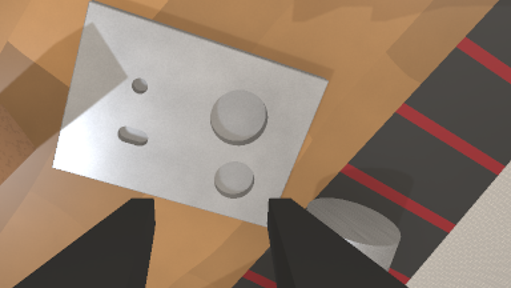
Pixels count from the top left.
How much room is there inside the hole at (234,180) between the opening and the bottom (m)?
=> 0.006
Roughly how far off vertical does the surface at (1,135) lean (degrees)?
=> 0
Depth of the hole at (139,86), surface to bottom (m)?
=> 0.007
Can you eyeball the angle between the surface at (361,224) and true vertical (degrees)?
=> 0
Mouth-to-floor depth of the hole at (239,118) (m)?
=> 0.007
